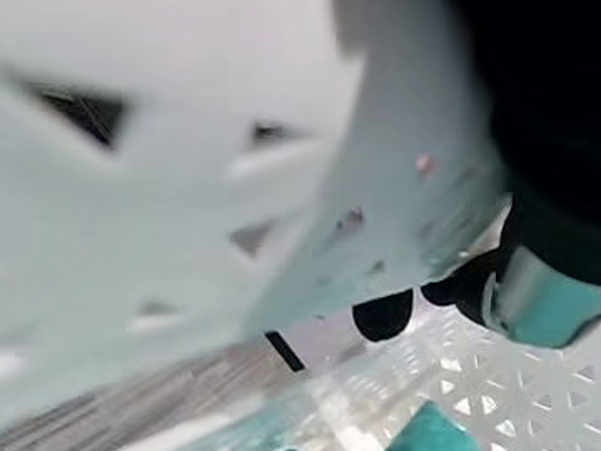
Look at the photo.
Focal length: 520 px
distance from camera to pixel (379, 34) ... 4.7 centimetres
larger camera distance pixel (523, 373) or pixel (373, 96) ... Pixel (523, 373)
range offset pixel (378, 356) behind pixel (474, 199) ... 7.0 centimetres
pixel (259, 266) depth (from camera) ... 6.1 centimetres
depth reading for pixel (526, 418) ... 19.1 centimetres
